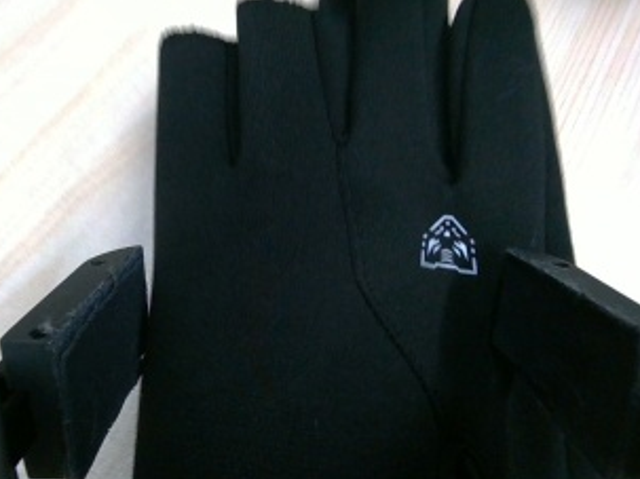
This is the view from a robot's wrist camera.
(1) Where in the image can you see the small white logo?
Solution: (448, 252)
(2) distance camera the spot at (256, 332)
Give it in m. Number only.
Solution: 0.088
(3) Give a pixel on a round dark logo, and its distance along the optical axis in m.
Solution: Round dark logo not found.
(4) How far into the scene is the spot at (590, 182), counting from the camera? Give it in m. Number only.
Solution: 0.142
